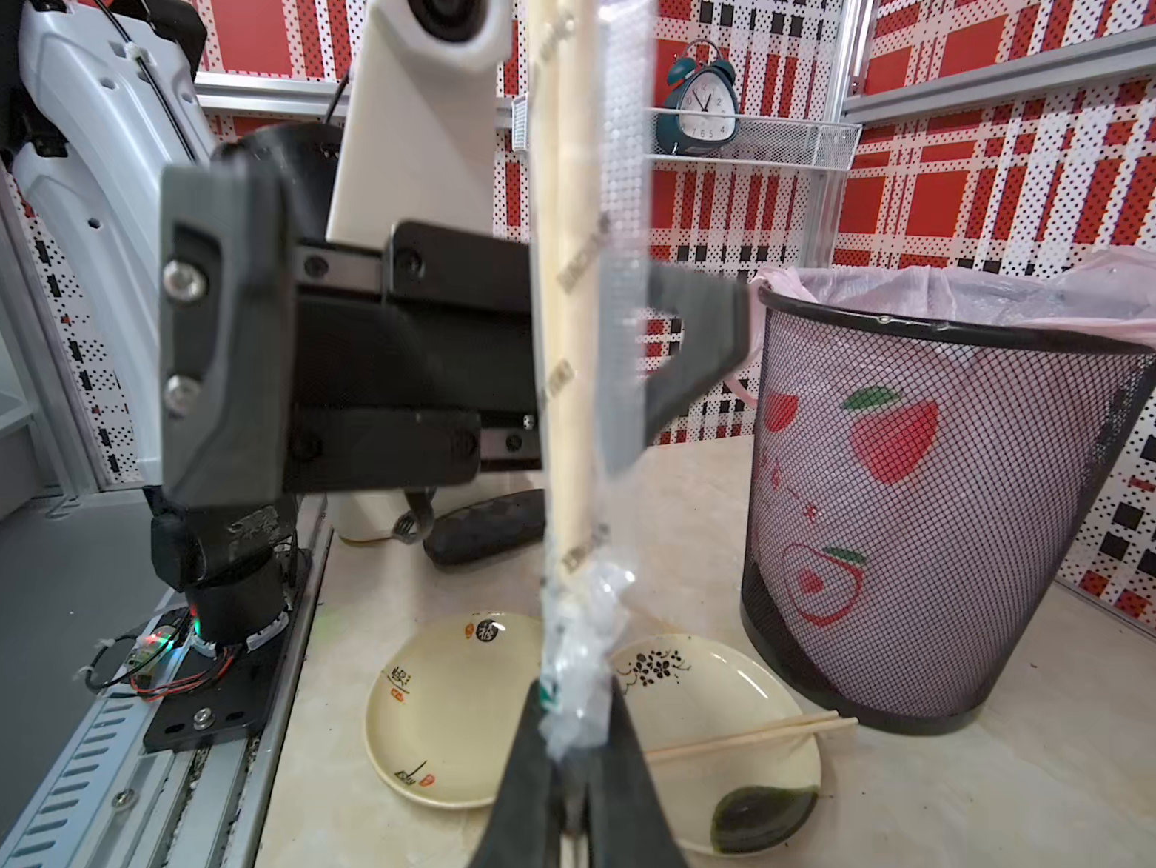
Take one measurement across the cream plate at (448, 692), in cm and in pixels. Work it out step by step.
Actual size ≈ 14.3 cm
Edges: (413, 799), (478, 612)
Size in the image = √((478 - 413)² + (799 - 612)²) = 198 px
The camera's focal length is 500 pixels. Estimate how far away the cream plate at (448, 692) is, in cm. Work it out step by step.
Depth = focal length · actual size / size in the image = 500 · 14.3 / 198 = 36.1 cm
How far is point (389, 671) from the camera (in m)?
0.374
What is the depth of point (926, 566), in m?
0.306
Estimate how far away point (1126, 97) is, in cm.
46.6
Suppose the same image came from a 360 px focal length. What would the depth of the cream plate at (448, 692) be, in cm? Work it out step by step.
Depth = focal length · actual size / size in the image = 360 · 14.3 / 198 = 26.0 cm
